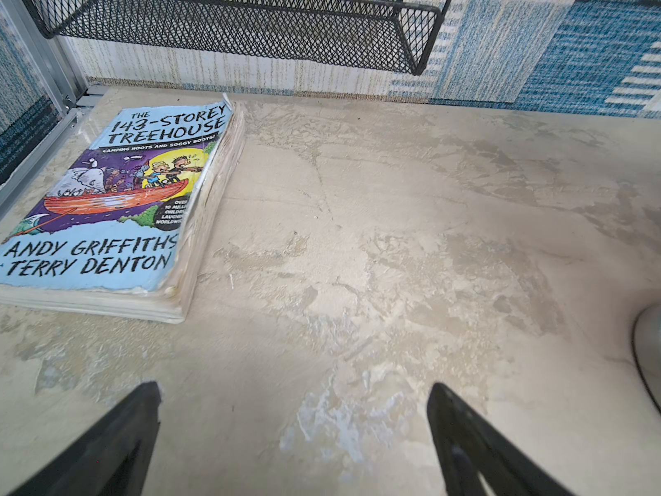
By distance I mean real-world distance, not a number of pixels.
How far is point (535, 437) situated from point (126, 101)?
0.463 metres

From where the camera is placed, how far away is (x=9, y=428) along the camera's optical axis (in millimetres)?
120

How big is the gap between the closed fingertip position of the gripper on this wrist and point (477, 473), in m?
0.057

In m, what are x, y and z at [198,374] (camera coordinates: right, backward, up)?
(-0.076, -0.151, -0.067)

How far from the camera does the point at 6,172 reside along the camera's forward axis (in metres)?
0.256

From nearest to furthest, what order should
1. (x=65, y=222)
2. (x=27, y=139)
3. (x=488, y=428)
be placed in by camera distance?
(x=488, y=428) < (x=65, y=222) < (x=27, y=139)

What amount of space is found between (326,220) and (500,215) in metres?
0.162

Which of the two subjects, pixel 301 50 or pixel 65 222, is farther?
pixel 301 50

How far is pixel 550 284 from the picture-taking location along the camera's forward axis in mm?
235

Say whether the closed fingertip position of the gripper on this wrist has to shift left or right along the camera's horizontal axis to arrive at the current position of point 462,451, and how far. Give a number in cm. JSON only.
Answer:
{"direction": "right", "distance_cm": 5.1}

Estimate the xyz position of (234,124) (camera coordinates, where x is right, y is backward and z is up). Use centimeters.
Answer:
(-9.0, -24.5, 10.7)

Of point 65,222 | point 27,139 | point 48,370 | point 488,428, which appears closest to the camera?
point 488,428

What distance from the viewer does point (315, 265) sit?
0.207 metres

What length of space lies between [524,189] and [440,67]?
194mm

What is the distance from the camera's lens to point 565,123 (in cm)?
40.5

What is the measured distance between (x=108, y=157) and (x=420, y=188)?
27.6cm

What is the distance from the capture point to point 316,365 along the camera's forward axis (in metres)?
0.167

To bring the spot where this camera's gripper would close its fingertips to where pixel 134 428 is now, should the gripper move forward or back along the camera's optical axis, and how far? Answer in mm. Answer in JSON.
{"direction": "back", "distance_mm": 26}

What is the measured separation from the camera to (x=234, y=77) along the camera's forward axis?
345mm

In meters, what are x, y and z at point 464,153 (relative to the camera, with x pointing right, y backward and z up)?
(0.145, -0.326, 0.097)

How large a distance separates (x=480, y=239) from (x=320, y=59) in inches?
9.10

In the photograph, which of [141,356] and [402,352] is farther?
[402,352]

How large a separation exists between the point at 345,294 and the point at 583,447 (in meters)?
0.145

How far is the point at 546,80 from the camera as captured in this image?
429 millimetres

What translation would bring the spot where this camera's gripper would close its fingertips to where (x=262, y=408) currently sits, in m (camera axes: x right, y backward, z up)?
(-0.025, -0.053, -0.033)

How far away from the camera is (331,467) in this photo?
141 mm
